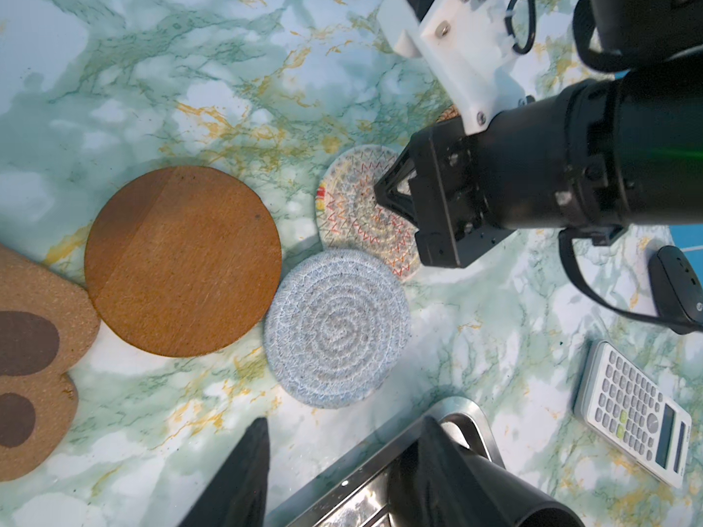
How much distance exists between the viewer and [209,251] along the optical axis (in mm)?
205

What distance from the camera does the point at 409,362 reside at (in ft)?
0.892

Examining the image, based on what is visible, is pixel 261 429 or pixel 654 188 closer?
pixel 261 429

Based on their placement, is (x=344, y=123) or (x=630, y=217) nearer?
(x=630, y=217)

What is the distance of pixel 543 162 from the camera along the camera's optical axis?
0.135 m

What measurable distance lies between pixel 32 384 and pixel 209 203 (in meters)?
0.128

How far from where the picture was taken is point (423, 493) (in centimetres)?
9.4

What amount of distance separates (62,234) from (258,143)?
12.7cm

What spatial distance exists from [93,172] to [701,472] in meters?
0.682

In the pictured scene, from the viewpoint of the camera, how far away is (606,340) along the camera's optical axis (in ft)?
1.155

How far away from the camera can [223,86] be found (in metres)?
0.222

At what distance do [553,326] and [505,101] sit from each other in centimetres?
25.3

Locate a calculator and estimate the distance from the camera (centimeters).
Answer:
[633,415], 35.7 centimeters

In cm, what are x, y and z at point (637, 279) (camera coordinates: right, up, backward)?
(33.6, -1.7, -40.7)

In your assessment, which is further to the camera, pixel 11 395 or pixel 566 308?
pixel 566 308

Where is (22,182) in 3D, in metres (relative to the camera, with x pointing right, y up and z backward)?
(-0.183, 0.042, -0.176)

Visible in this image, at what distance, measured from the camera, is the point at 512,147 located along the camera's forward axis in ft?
0.478

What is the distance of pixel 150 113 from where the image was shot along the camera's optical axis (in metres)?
0.203
